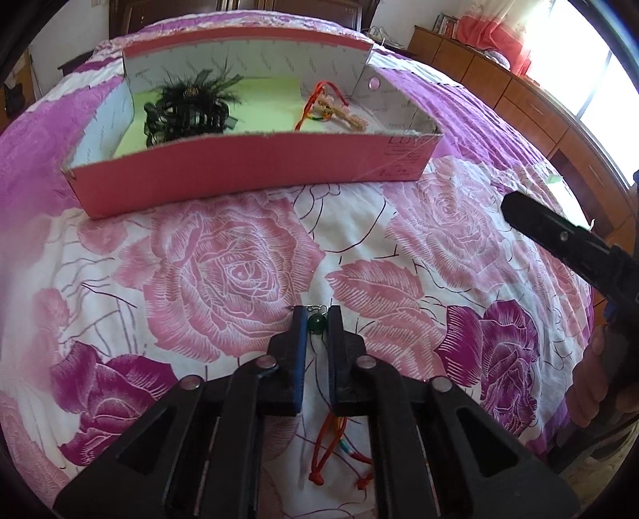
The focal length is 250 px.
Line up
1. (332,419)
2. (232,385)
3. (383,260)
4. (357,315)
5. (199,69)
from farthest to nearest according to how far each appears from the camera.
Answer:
(199,69), (383,260), (357,315), (332,419), (232,385)

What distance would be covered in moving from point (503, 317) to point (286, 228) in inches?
6.48

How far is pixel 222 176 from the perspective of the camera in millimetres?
132

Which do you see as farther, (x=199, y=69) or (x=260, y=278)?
(x=199, y=69)

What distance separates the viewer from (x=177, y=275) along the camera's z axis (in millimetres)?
114

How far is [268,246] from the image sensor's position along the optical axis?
13.6 cm

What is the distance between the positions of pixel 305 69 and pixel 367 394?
0.30 meters

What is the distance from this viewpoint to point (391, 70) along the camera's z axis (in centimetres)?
49.0

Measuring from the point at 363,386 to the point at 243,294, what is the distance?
7.3 centimetres

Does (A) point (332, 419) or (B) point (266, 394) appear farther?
(A) point (332, 419)

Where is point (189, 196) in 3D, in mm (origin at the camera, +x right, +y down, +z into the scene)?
(-79, -37, 137)

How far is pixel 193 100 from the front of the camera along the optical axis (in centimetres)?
14.6

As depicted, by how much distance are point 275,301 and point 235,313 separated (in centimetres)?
2.1

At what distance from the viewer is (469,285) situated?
5.66 inches

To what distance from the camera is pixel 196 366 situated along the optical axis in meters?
0.09

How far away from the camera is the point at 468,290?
14.0 cm

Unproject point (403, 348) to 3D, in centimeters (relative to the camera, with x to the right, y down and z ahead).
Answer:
(4.4, 4.7, 11.2)

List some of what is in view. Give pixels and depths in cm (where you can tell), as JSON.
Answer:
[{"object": "low dresser", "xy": [498, 91]}, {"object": "black feathered hair clip", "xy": [187, 107], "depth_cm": 14.6}, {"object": "open pink box", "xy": [256, 180], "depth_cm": 14.5}, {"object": "green bead", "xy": [316, 324], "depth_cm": 11.2}]
